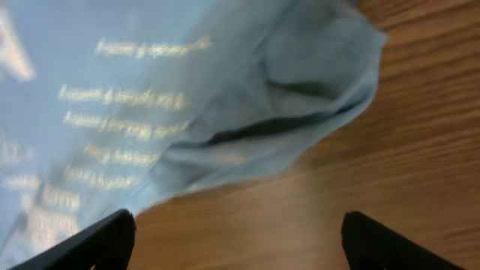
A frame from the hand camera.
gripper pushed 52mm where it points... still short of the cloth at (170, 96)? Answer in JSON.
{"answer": true}
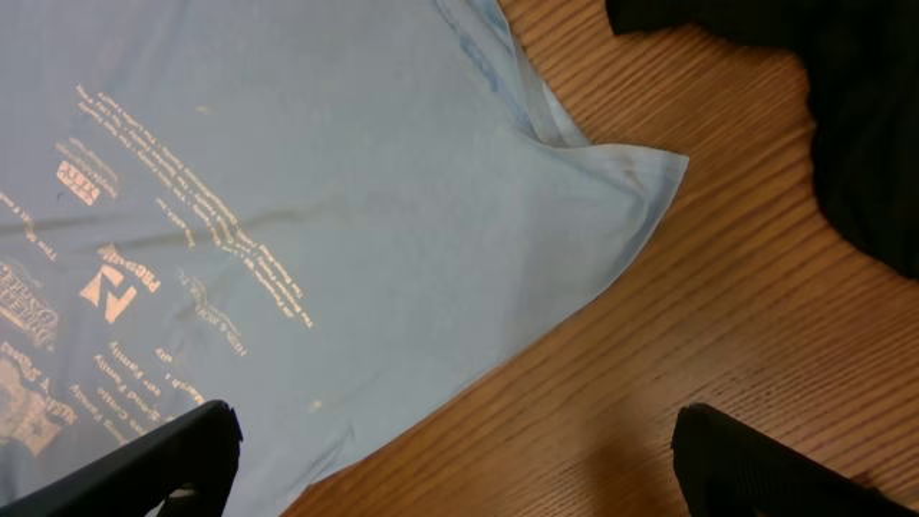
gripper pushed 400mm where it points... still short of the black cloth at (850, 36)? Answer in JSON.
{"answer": false}
